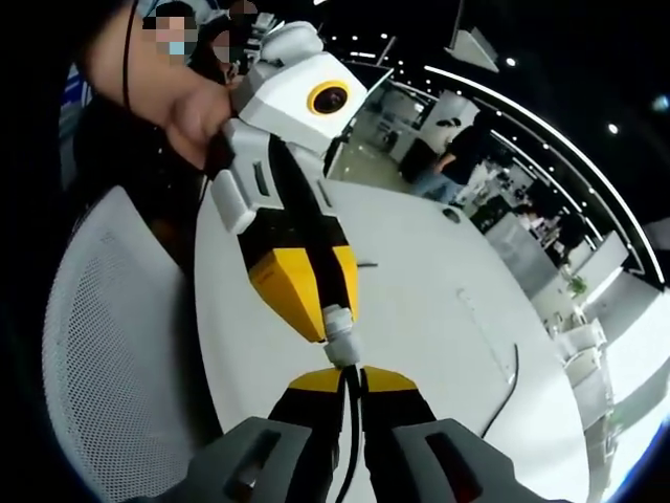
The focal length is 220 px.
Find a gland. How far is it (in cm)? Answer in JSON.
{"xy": [340, 337], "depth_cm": 10.8}
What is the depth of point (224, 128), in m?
0.098
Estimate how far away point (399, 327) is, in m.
0.384
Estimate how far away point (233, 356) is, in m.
0.237
